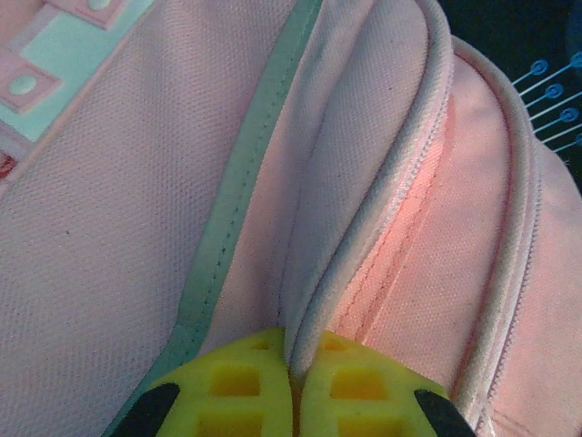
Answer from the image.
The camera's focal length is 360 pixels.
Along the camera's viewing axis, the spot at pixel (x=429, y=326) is ten centimetres out.
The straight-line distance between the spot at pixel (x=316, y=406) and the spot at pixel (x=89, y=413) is eight centimetres.
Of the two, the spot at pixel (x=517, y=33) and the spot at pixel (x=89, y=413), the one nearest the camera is the spot at pixel (x=89, y=413).
